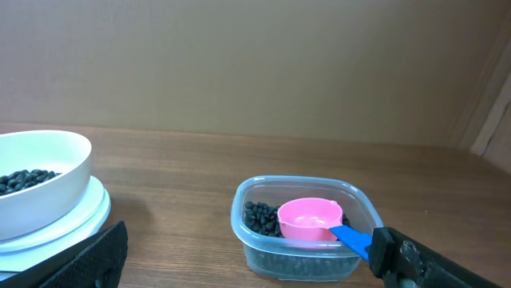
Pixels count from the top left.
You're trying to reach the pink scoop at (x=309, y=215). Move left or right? Right!
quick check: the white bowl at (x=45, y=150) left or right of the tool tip Left!
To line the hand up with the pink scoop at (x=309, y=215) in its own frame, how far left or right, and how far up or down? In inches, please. It's 2.8 in right and 5.8 in down.
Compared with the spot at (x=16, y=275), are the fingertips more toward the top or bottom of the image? The fingertips are closer to the top edge than the spot at (x=16, y=275).
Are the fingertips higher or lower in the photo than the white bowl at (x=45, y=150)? The fingertips are lower in the photo.
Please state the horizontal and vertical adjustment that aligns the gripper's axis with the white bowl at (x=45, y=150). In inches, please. Move 11.6 in left and 3.5 in down.
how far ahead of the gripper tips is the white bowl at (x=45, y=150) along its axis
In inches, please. Close to 9.8 in.
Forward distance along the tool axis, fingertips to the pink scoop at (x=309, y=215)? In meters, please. 0.189 m ahead.
